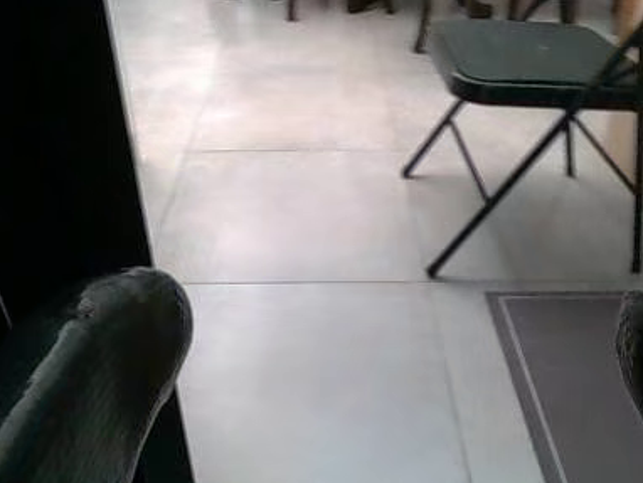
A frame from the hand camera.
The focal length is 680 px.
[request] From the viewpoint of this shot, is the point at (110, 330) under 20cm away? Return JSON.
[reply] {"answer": true}
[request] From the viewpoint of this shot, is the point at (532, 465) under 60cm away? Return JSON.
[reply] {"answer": false}
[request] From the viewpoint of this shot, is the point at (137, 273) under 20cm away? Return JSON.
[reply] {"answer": true}
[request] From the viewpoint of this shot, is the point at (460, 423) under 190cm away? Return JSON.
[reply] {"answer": true}
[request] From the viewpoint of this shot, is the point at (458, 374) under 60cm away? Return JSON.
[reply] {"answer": false}
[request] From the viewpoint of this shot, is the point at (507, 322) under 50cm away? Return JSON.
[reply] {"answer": false}
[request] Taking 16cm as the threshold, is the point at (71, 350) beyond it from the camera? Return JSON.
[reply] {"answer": false}
